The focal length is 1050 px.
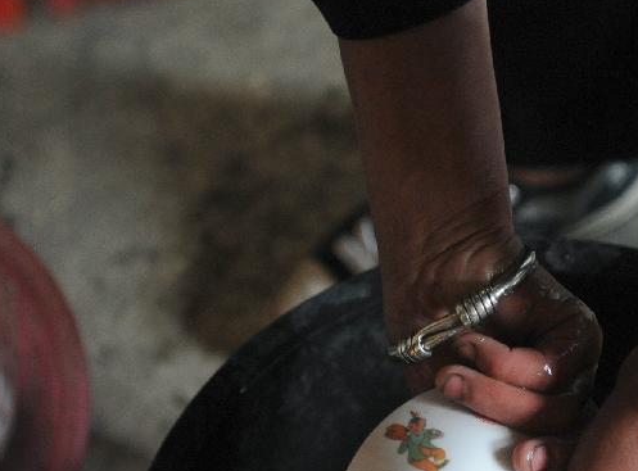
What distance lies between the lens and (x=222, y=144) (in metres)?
1.27

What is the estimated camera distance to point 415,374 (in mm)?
709

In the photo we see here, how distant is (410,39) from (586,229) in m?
0.58

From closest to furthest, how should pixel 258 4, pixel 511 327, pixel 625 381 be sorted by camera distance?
pixel 625 381 → pixel 511 327 → pixel 258 4

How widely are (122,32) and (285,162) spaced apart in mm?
325

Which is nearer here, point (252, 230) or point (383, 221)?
point (383, 221)

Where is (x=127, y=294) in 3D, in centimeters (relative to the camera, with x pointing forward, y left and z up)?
(117, 21, -7)

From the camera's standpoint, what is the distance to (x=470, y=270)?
2.19 ft

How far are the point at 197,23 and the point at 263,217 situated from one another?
340mm

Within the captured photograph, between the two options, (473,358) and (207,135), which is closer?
(473,358)

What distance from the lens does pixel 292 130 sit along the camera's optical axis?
4.18ft

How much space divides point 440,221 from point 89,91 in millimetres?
789

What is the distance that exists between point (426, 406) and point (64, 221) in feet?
2.37

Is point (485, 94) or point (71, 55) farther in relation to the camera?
point (71, 55)

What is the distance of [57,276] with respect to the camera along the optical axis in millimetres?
1196

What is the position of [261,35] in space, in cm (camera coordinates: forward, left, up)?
(137, 7, 26)

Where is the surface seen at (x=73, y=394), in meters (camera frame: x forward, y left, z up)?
(0.93, 0.22, -0.14)

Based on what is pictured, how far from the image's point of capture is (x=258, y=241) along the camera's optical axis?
1.19m

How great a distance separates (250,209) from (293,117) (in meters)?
0.14

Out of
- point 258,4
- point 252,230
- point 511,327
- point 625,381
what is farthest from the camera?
point 258,4

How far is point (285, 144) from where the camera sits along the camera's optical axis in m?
1.26

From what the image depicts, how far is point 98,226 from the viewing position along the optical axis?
1227 mm

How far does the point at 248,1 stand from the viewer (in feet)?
4.66
